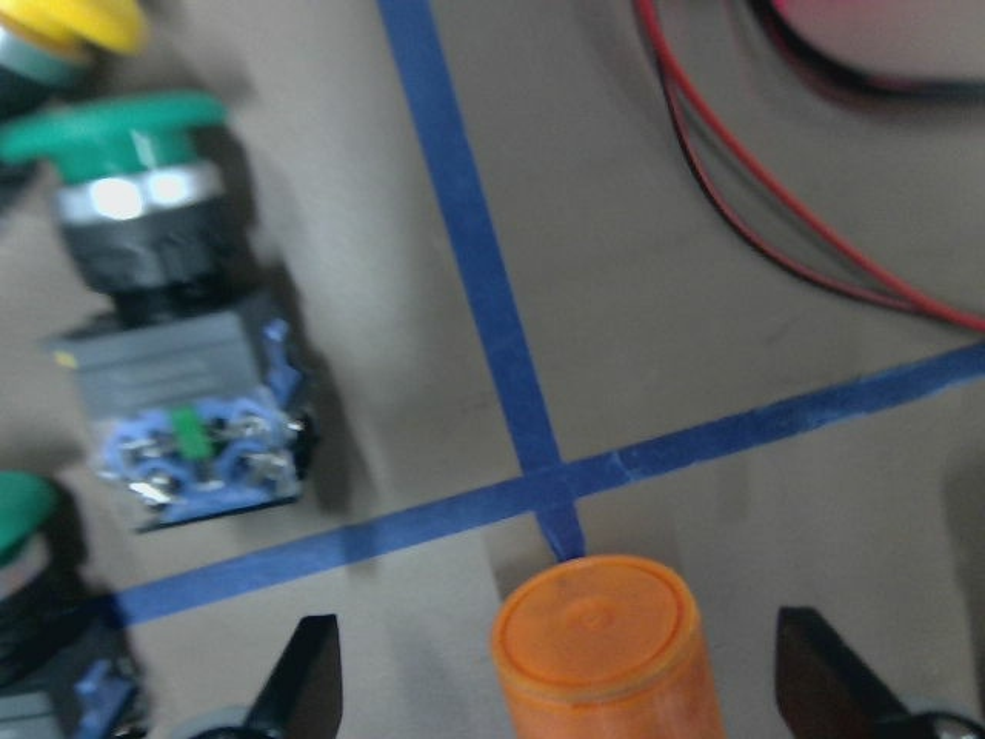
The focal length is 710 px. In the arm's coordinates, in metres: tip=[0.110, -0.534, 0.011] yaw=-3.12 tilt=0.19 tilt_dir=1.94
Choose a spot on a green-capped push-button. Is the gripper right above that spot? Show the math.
Green-capped push-button: pixel (128, 134)
Spot straight below the gripper: (538, 569)
Error right in the picture: about -0.080 m
Error up in the picture: about 0.107 m
Picture right, in the arm's axes = (cos(yaw), sin(yaw)) = (cos(-3.12), sin(-3.12)) = (-1.000, -0.022)
Picture up, in the arm's axes = (-sin(yaw), cos(yaw)) = (0.022, -1.000)
Move = error right * picture right + error up * picture up = -0.080 * (-1.000, -0.022) + 0.107 * (0.022, -1.000) = (0.082, -0.105) m
Target = tip + move = (0.110, -0.534) + (0.082, -0.105) = (0.192, -0.639) m
Distance to move = sqrt(0.082^2 + (-0.105)^2) = 0.133 m
Lined up (within 0.02 m)? 0.133 >= 0.02, so no
